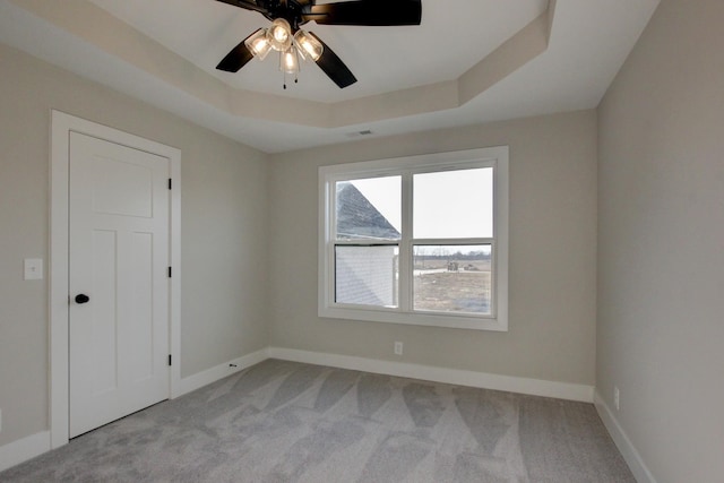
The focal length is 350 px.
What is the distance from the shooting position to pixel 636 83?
2051 millimetres

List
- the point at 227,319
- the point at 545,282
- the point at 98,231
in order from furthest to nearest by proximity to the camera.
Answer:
the point at 227,319 → the point at 545,282 → the point at 98,231

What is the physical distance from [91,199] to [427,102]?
2733 mm

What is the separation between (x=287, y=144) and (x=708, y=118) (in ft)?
11.3

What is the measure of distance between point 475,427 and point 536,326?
1094mm

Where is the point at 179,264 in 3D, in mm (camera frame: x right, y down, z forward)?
(-1662, 206, 3146)

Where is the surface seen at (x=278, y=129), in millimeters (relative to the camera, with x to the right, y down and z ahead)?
(-826, -1113, 3436)

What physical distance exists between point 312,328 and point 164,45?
117 inches

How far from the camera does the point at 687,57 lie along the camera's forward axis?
1.48 m

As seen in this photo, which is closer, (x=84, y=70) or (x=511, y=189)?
(x=84, y=70)

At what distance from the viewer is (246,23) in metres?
2.18

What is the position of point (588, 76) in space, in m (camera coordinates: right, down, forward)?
(1.58, -1.15, 2.42)

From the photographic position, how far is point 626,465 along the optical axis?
208 centimetres

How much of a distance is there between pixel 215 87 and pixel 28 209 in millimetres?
1570

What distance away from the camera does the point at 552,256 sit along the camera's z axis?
3.04m

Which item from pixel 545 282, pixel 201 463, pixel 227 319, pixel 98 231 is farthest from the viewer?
pixel 227 319

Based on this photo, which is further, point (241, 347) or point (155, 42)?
point (241, 347)

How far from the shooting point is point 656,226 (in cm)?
176

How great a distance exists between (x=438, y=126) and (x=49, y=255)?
3.24 m

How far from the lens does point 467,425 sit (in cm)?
255

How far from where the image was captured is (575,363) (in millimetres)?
2973

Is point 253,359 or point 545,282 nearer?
point 545,282

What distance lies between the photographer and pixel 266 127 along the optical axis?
11.1 feet
